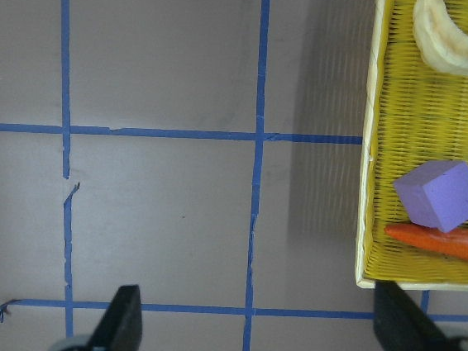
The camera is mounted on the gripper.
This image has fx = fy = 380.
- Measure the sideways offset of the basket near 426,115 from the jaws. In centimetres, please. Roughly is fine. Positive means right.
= 23
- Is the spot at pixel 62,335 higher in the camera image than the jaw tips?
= no
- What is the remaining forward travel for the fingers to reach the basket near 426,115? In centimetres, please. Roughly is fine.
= 32
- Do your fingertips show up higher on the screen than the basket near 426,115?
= no
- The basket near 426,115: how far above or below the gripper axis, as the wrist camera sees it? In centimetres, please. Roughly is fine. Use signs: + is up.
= 7
